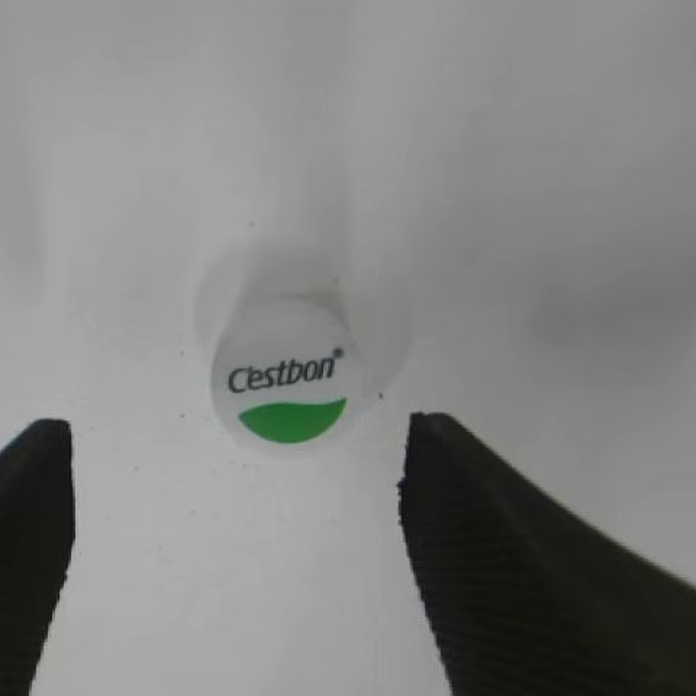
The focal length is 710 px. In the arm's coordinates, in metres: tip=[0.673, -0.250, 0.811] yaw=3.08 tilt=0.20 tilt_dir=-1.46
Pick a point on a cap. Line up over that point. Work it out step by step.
Cap: at (289, 380)
Going straight down, the gripper lands at: (242, 446)
Gap right in the image ≈ 0.008 m
Gap up in the image ≈ 0.013 m
Image right, in the arm's axes = (cos(yaw), sin(yaw)) = (cos(3.08), sin(3.08)) = (-0.998, 0.062)
Image up, in the arm's axes = (-sin(yaw), cos(yaw)) = (-0.062, -0.998)
Move = gap right × image right + gap up × image up = 0.008 × (-0.998, 0.062) + 0.013 × (-0.062, -0.998) = (-0.009, -0.012) m
Goal = tip + move = (0.673, -0.250) + (-0.009, -0.012) = (0.664, -0.262) m
Distance to move = √((-0.009)² + (-0.012)²) = 0.015 m
Lined up before moving (within 0.02 m)? 0.015 < 0.02, so yes
